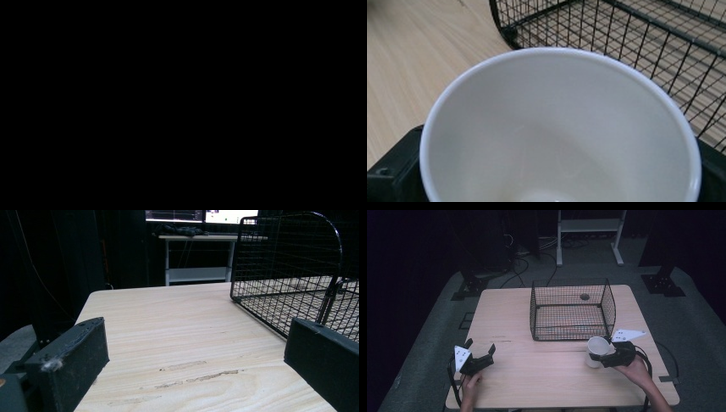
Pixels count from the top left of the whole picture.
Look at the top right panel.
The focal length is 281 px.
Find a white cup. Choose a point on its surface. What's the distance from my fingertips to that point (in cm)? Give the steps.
Where the fingertips would meet: pixel (540, 133), depth ~ 11.2 cm
White cup: pixel (558, 169), depth ~ 12.1 cm
Forward = object depth - fingertip depth = 12.1 - 11.2 = 0.9 cm
Right of the fingertips ~ 0.8 cm
Down from the fingertips ~ 1.6 cm
Straight-line distance = sqrt(forward**2 + right**2 + down**2) = sqrt(0.9**2 + 0.8**2 + 1.6**2) = 2.0 cm
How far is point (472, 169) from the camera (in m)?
0.09
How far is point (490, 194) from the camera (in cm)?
10.9
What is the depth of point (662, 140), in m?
0.08
